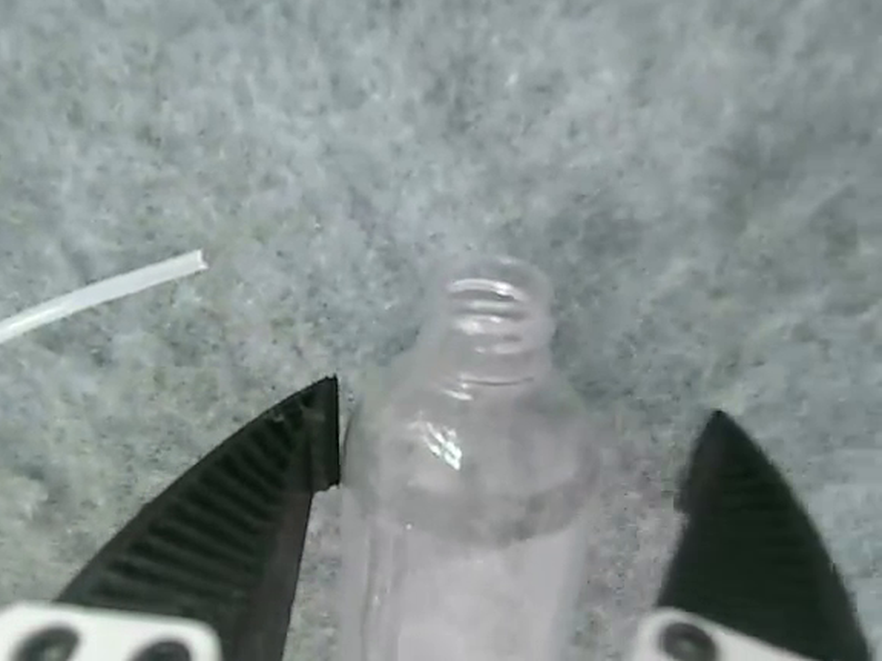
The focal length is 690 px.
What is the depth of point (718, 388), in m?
0.139
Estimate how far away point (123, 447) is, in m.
0.139
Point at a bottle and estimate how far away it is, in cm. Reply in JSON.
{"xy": [471, 462], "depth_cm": 13.0}
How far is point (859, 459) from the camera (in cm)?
14.7
